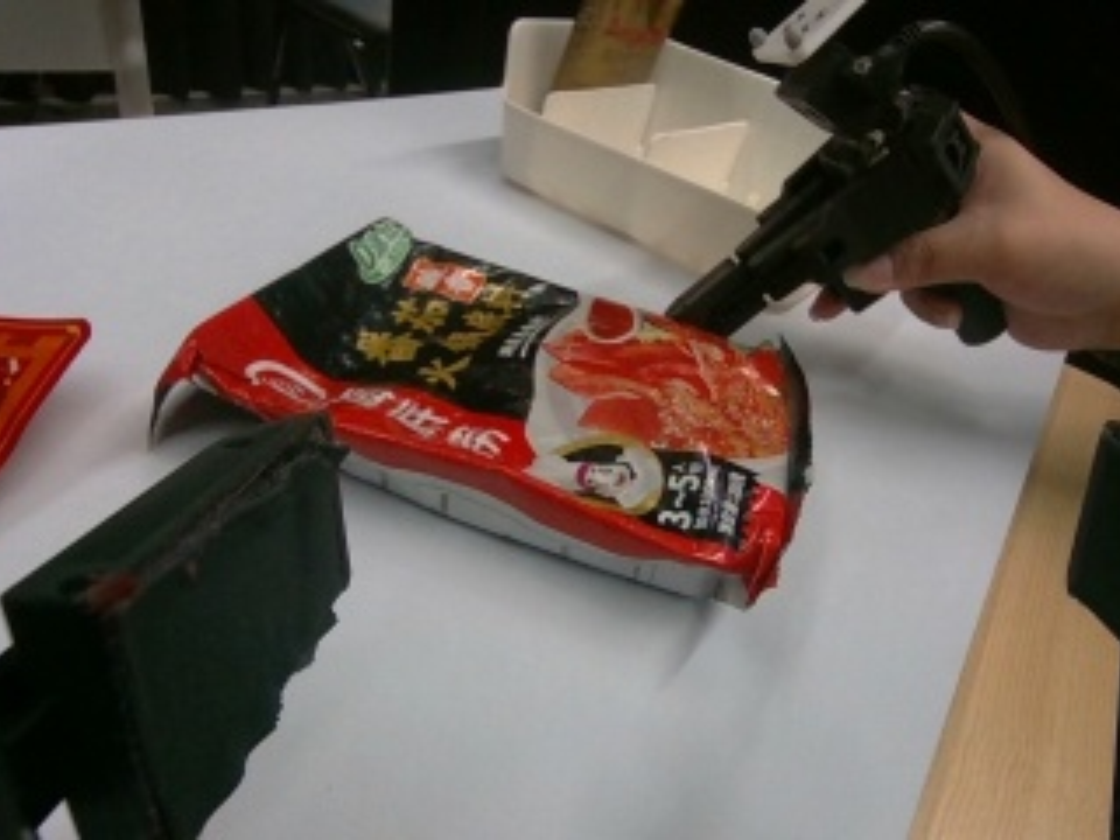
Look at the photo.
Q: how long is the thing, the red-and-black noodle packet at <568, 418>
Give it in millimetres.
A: 199 mm
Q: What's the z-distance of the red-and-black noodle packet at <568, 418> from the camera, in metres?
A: 0.25 m
